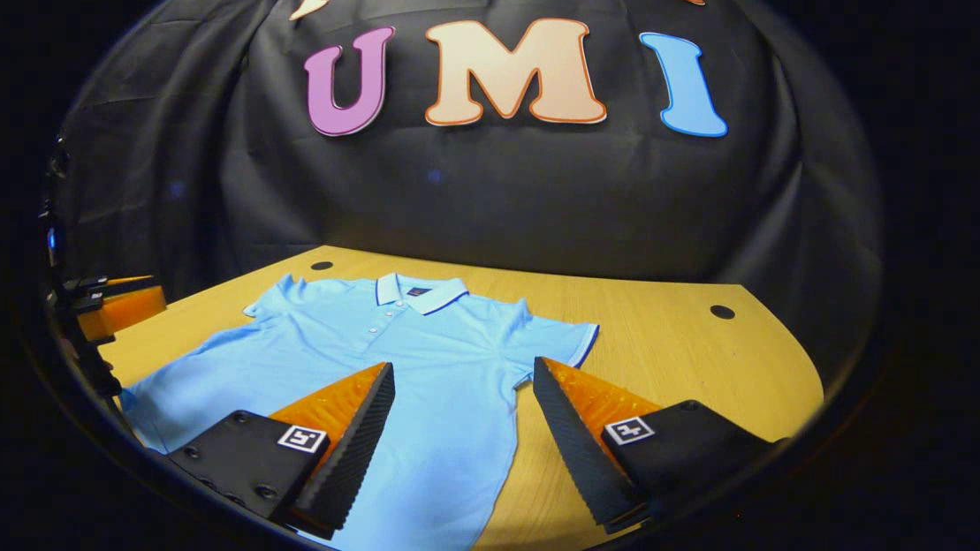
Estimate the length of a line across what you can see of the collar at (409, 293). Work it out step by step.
Physical size ≈ 14.8 cm
Edges: (376, 291), (458, 298)
Apparent size = √((458 - 376)² + (298 - 291)²) = 82 px
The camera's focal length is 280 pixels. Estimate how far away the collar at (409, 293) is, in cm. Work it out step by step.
Depth = focal length × physical size / apparent size = 280 × 14.8 / 82 = 50.5 cm
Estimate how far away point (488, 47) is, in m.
0.465
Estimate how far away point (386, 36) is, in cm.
48.9
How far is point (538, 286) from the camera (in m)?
0.516
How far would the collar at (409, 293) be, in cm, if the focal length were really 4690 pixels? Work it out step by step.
Depth = focal length × physical size / apparent size = 4690 × 14.8 / 82 = 846.5 cm
